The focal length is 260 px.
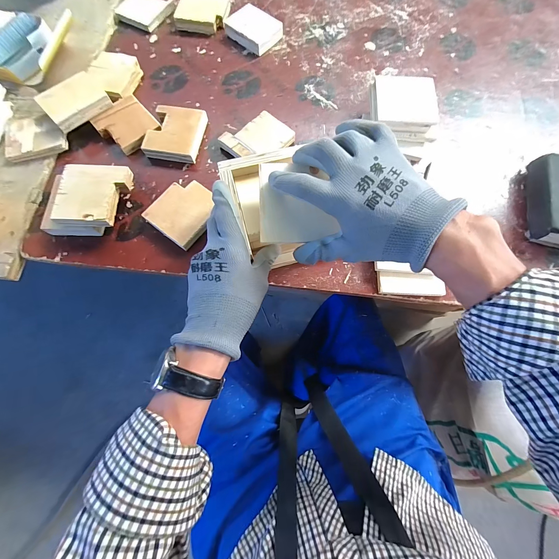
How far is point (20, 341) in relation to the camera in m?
0.91

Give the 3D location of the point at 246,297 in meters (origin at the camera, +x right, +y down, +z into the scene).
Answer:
(-0.034, 0.018, 0.266)

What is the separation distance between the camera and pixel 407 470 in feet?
1.20

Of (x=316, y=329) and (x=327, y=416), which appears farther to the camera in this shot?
(x=316, y=329)

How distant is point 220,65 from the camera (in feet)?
1.56

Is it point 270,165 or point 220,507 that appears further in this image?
point 220,507

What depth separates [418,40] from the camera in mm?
492

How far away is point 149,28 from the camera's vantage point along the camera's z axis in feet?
1.63

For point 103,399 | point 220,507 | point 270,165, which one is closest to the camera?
point 270,165

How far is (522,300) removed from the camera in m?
0.19

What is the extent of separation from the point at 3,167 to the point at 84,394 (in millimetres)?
913

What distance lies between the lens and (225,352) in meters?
0.24

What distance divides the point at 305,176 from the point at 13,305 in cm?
121.0

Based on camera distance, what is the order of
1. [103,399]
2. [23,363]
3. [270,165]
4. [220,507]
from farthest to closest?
[103,399]
[23,363]
[220,507]
[270,165]

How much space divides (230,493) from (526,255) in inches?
21.87

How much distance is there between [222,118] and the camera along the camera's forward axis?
17.50 inches

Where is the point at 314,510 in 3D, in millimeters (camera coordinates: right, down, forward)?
(43, 286, 322)

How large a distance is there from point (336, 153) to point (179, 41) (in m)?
0.49

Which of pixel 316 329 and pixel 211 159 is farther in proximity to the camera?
pixel 316 329

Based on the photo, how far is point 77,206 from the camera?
1.155 feet

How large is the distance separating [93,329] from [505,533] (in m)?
1.56

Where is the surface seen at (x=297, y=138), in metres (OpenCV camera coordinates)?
(0.031, -0.236, 0.433)

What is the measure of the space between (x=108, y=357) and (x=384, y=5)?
53.86 inches
